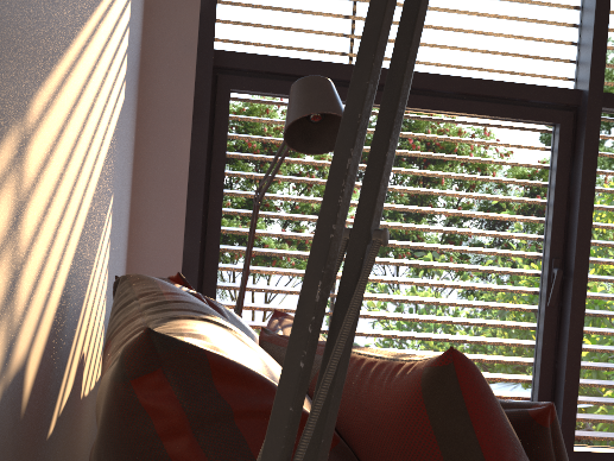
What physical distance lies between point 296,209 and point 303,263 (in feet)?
0.66

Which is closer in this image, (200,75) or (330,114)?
(330,114)

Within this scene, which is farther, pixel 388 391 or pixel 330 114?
pixel 330 114

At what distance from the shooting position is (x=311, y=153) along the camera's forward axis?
3004 millimetres

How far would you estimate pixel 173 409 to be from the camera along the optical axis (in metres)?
1.08

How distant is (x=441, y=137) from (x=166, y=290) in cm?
258

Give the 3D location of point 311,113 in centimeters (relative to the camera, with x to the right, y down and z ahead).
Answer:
(1, -31, 284)

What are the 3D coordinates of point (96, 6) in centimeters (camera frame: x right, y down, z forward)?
(-36, -38, 187)

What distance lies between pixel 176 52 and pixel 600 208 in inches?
68.4

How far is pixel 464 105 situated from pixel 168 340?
3.13 meters

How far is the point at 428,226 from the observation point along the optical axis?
4.05 meters

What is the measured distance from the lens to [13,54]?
102 centimetres

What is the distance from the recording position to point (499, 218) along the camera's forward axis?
408cm

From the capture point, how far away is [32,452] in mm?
1344

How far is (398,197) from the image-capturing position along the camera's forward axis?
4.03 meters

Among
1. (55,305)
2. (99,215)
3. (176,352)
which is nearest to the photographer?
(176,352)

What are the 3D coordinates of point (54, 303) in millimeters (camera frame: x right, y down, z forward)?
(-355, 103, 1486)

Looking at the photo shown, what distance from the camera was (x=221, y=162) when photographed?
3.91 metres

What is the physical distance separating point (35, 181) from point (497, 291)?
3056mm

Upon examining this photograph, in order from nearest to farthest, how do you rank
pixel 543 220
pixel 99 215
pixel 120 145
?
pixel 99 215, pixel 120 145, pixel 543 220

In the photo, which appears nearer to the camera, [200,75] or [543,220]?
[200,75]

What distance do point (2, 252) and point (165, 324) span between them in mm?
340

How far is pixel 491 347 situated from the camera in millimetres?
4057
